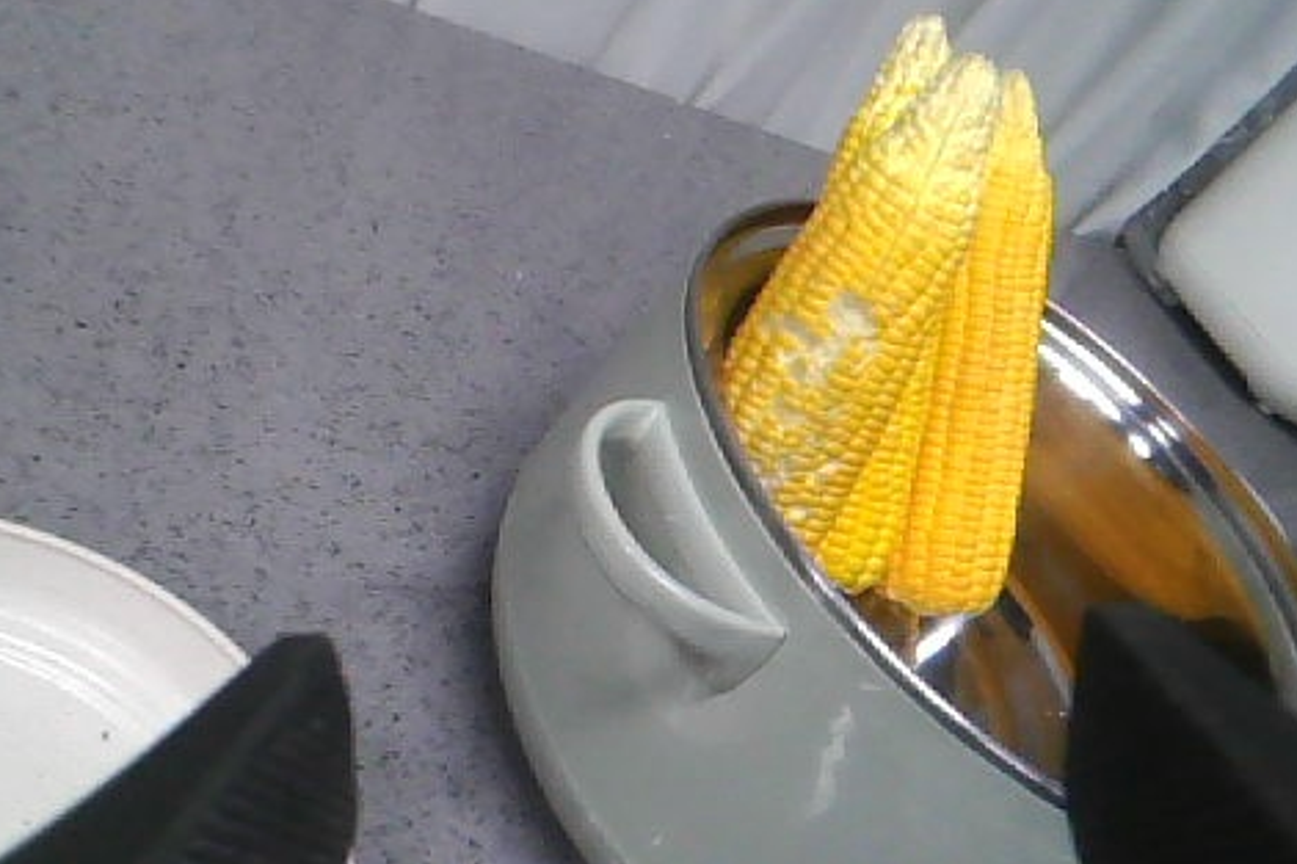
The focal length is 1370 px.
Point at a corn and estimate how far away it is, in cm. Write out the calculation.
Pixel: (950, 556)
Opposite edges: (937, 613), (1040, 150)
Size in pixels = sqrt((1040 - 937)**2 + (613 - 150)**2) = 474 px
Physical size ~ 15.6 cm
Depth = focal length * physical size / size in pixels = 1370 * 15.6 / 474 = 45.1 cm
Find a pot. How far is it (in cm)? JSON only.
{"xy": [809, 782], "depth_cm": 32.0}
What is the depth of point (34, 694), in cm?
32.8
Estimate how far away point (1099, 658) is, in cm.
11.3
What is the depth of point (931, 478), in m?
0.437
